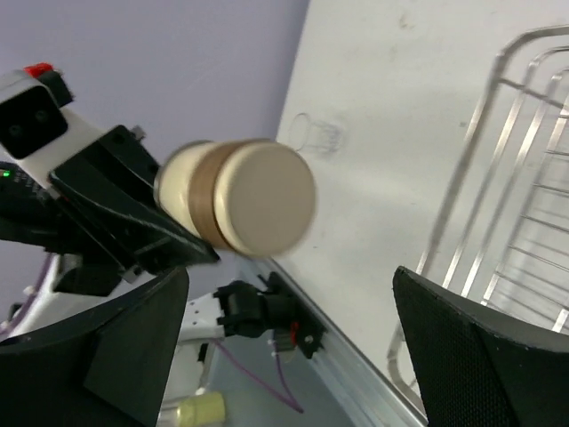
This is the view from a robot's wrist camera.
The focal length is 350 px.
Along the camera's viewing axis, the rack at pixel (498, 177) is 35.9 cm out.
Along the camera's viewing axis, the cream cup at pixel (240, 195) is 16.6 cm out.
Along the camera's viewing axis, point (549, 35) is 23.4 cm out.
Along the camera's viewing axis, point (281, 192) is 17.7 cm out.
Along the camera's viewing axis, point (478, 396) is 7.8 cm out.
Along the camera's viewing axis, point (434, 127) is 43.1 cm out.
